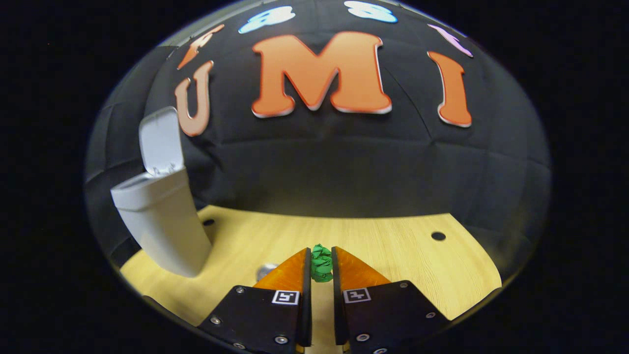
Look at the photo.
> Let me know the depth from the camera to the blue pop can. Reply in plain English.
This photo doesn't show any blue pop can.
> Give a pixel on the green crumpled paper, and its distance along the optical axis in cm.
(322,266), 12.4 cm
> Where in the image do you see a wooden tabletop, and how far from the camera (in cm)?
(393,255), 36.0 cm
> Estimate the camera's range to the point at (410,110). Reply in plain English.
From the viewpoint of this photo, the point at (410,110) is 35.0 cm away.
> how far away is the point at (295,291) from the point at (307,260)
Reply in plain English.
Between the point at (307,260) and the point at (295,291), the distance is 5.1 cm.
